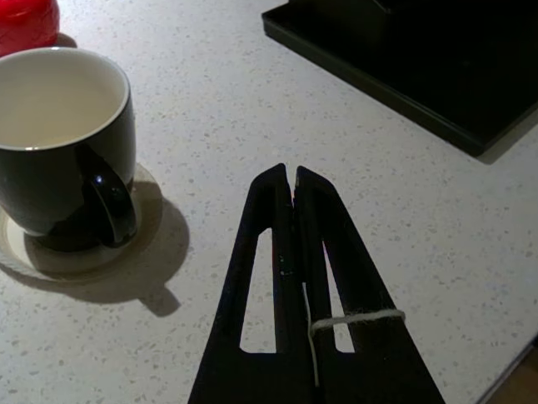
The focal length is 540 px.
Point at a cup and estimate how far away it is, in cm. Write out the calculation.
Location: (42, 106)
Edge pixels: (37, 48), (55, 249)
Size in pixels = √((55 - 37)² + (249 - 48)²) = 202 px
Actual size ≈ 11.8 cm
Distance from the camera = focal length × actual size / size in pixels = 540 × 11.8 / 202 = 31.5 cm
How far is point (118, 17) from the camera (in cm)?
53.5
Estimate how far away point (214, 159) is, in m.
0.402
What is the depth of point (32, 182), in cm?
27.5
